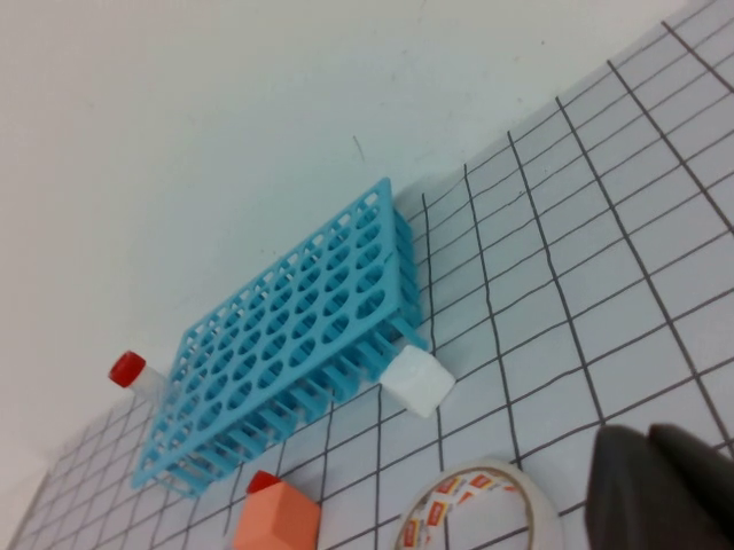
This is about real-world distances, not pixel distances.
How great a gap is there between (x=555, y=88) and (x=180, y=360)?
409 millimetres

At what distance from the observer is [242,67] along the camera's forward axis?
0.589m

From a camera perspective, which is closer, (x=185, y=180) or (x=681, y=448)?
(x=681, y=448)

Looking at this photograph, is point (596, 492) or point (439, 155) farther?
point (439, 155)

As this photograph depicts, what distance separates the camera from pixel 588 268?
1.357ft

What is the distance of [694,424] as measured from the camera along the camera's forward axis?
0.989 ft

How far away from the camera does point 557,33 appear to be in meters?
0.550

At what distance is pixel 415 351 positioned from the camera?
0.430m

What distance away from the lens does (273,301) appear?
0.587 meters

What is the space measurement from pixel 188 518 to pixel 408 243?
0.915 feet

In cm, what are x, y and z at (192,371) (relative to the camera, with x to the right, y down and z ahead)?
(-14.3, 7.7, 60.1)

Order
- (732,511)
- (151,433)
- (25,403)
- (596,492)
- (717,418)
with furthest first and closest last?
(25,403), (151,433), (717,418), (596,492), (732,511)

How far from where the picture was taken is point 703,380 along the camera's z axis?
0.312m

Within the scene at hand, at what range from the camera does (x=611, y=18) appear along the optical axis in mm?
540

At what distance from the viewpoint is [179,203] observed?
0.678 metres

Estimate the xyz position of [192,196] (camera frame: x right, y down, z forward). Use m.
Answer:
(-0.160, -0.084, 0.672)

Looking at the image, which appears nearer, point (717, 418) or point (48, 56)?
point (717, 418)

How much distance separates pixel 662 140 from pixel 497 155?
157 mm

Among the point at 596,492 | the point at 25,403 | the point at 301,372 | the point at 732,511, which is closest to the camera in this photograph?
the point at 732,511

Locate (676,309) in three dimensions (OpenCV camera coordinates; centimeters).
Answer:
(15.9, 1.3, 34.9)

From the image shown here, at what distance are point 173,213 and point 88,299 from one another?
16.2cm

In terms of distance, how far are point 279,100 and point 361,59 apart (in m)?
0.082

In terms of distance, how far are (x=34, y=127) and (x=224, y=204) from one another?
181mm
